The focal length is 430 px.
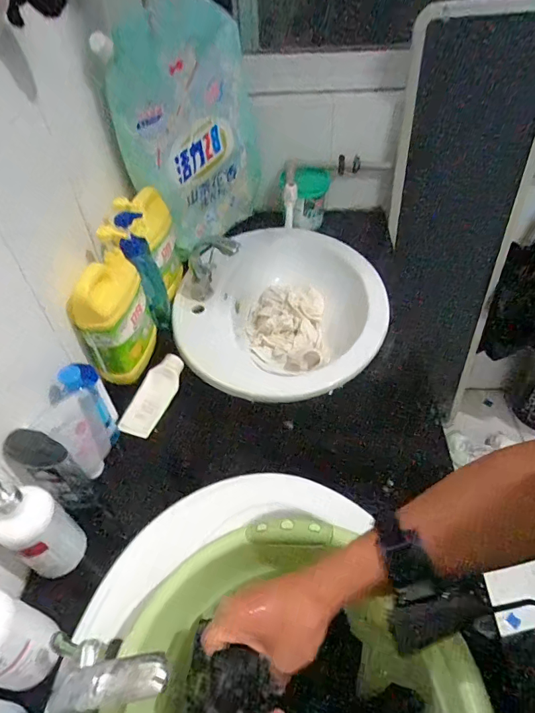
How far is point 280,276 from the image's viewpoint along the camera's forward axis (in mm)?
1065

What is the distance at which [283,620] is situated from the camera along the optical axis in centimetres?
37.5

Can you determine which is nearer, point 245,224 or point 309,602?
point 309,602

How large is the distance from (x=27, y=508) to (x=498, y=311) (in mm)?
1348

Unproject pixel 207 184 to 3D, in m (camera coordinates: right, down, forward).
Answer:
(-0.138, -0.395, 0.979)

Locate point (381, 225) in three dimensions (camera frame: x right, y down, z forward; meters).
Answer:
(0.323, -0.372, 1.207)

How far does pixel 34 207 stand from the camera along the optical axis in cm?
62.1

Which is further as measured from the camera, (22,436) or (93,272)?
(93,272)

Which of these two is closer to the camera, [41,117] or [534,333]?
[41,117]

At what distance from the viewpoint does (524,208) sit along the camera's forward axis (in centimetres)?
117.0

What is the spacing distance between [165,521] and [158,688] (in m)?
0.270

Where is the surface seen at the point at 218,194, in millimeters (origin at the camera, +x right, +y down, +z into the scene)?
(-118, -391, 1030)

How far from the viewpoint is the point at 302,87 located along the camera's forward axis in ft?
3.361

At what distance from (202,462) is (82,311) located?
31.5cm

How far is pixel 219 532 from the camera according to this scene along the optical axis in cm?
61.1

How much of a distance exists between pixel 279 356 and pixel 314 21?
678 millimetres

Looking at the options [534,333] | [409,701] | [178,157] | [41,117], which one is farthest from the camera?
[534,333]

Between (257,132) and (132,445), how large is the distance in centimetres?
99.7

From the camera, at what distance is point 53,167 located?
634 mm

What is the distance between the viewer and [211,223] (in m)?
1.043

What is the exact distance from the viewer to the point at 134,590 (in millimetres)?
585

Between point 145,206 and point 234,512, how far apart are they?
0.567 metres

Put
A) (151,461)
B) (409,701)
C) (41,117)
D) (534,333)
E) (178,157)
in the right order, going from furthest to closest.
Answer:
(534,333) > (178,157) > (151,461) > (41,117) > (409,701)
